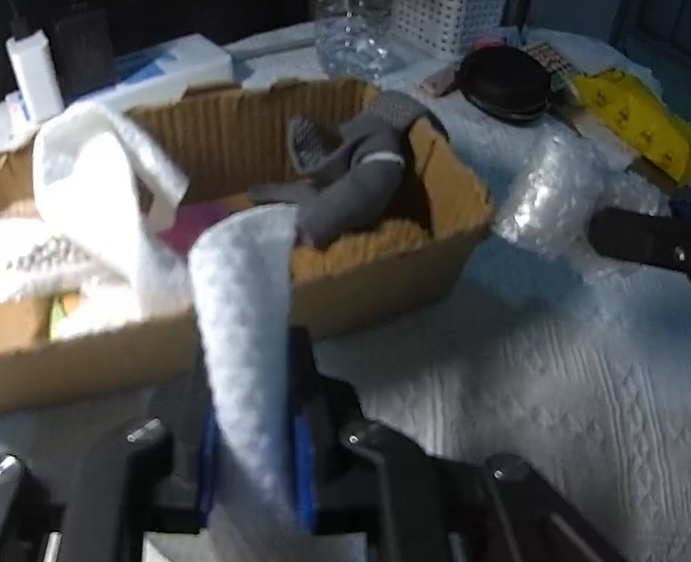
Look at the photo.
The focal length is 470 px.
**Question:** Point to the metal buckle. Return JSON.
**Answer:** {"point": null}

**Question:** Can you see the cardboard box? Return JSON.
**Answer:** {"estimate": true}

